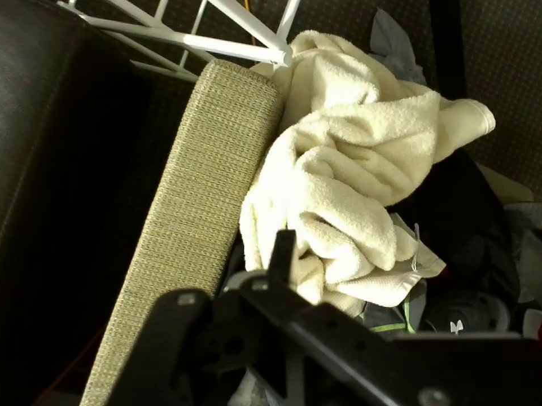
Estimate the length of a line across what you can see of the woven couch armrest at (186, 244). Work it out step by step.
Actual size: about 10.3 cm
Opposite edges: (142, 228), (226, 259)
Size in pixels = sqrt((226 - 142)^2 + (259 - 228)^2) = 90 px
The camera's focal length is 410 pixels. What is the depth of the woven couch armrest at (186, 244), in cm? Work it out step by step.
Distance from the camera = focal length * actual size / size in pixels = 410 * 10.3 / 90 = 46.9 cm
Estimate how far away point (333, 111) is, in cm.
52.9
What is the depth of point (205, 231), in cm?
49.8
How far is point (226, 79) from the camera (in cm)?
47.9
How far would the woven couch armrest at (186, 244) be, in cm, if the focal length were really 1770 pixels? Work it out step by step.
Distance from the camera = focal length * actual size / size in pixels = 1770 * 10.3 / 90 = 202.6 cm
